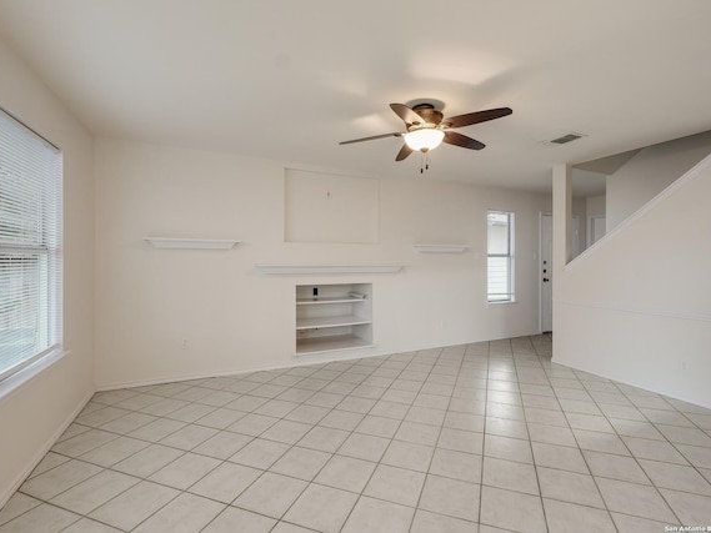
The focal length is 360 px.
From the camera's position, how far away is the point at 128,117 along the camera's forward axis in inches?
124

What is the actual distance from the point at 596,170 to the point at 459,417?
3759 mm

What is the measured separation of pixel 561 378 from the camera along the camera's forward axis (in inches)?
155

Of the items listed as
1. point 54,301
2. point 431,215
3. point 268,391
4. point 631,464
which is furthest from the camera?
point 431,215

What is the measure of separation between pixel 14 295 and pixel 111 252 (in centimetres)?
150

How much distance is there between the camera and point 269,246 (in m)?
4.36

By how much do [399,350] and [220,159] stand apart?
11.0 ft

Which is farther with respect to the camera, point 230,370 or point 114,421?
point 230,370

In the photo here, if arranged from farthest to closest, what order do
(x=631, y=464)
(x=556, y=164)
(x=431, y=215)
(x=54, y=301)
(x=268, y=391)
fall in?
(x=431, y=215)
(x=556, y=164)
(x=268, y=391)
(x=54, y=301)
(x=631, y=464)

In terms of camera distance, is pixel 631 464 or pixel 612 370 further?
pixel 612 370

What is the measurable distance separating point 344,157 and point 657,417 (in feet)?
12.8

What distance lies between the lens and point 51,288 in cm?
278

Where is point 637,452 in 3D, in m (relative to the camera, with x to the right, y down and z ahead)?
(1.94, 1.27, 2.39)

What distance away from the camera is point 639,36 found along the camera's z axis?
186cm

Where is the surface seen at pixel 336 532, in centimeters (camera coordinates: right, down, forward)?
(-9, 129, 176)

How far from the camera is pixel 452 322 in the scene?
18.1ft

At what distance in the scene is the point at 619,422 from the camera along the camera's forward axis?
2.84 meters

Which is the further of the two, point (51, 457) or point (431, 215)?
point (431, 215)

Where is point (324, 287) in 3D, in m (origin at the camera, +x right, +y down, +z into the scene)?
(-0.44, 0.30, 5.21)

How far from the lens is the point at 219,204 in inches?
162

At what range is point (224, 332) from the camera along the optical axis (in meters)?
4.17

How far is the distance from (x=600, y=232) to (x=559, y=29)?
602 cm

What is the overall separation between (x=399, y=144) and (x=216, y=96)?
5.76ft
